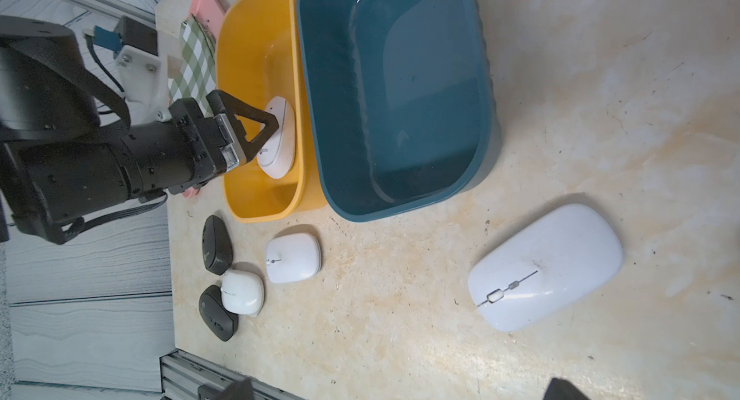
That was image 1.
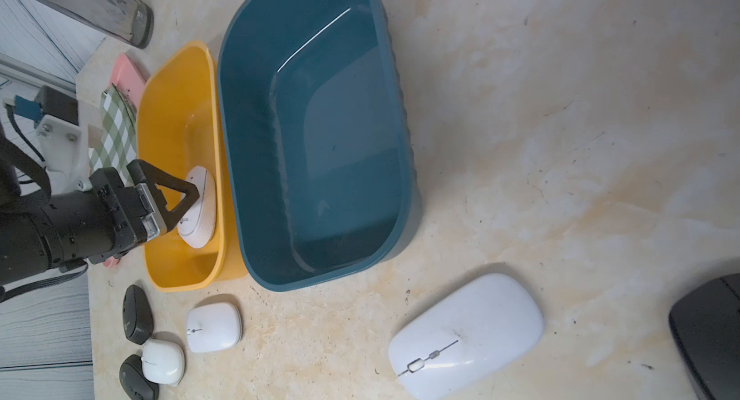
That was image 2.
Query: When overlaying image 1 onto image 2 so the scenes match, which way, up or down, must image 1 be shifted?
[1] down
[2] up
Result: 1
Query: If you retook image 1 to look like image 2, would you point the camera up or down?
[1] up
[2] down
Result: 1
